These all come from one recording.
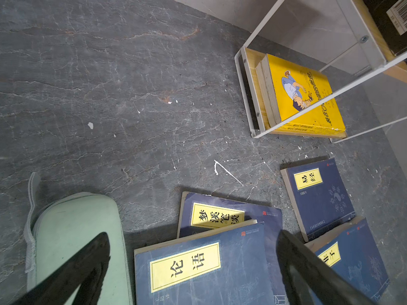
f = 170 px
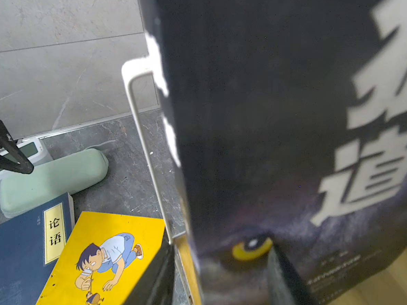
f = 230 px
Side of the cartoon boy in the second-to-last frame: right.
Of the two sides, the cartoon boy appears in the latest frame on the left.
